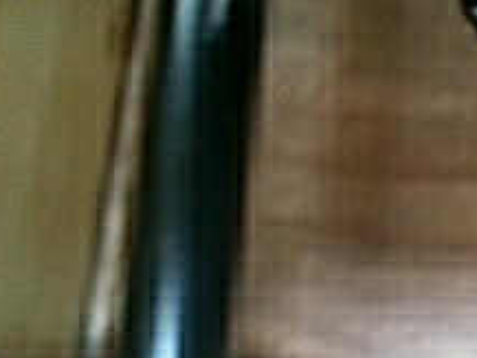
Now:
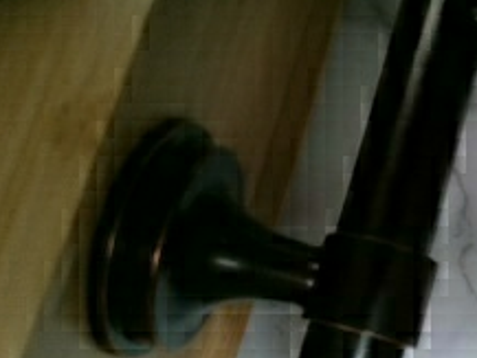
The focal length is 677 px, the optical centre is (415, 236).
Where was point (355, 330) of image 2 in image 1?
out of view
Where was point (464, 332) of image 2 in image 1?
out of view
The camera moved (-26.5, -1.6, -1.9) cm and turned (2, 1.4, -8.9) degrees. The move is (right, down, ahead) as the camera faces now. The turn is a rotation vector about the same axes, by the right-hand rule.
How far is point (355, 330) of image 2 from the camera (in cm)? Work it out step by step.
Match in image 1: out of view, so can't triangulate
Depth ≈ 12.9 cm
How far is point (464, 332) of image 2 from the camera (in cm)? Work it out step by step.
Match in image 1: out of view, so can't triangulate
Depth ≈ 22.7 cm
